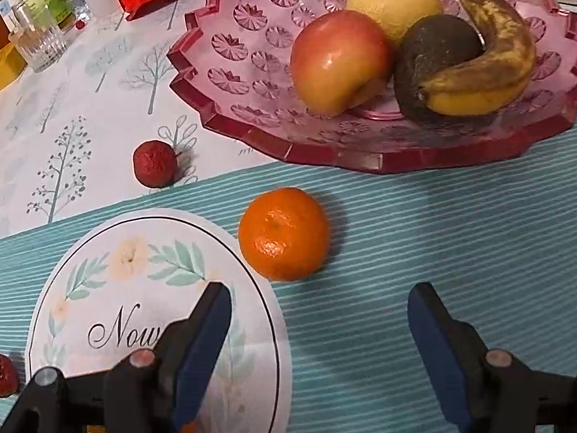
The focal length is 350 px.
Input: the orange at x=284, y=232, width
Measure in cm.
Output: Around 4.4cm
Input: When you look at this picture and think about how far things are from the camera, which would you say is nearer, the apple at x=341, y=64 or the orange at x=284, y=232?
Output: The orange
Input: How far off is the orange at x=284, y=232 from the plate at x=230, y=58? Measure in cm.
Output: Around 13.8cm
